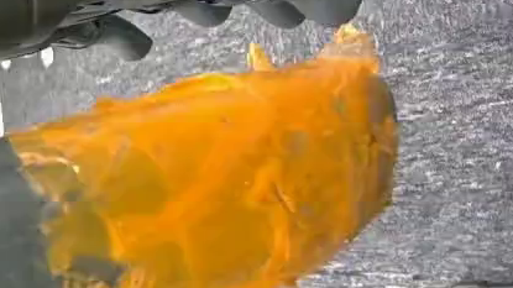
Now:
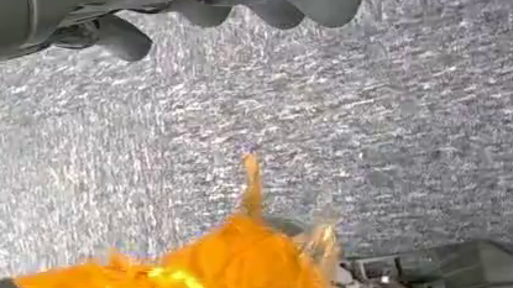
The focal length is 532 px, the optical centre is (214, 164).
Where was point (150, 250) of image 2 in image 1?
hidden
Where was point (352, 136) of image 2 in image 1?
[488, 142]
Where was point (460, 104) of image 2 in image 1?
out of view
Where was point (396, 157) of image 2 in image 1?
out of view
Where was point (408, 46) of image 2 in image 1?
out of view
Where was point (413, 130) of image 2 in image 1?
out of view
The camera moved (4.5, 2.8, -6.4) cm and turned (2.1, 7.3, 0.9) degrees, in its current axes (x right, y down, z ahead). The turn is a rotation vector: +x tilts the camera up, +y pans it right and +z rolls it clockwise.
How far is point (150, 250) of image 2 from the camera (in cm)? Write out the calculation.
Same point in image 1: hidden, so can't triangulate
Estimated depth ≈ 85.9 cm
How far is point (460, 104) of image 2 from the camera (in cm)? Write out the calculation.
Same point in image 1: out of view, so can't triangulate
Estimated depth ≈ 56.8 cm
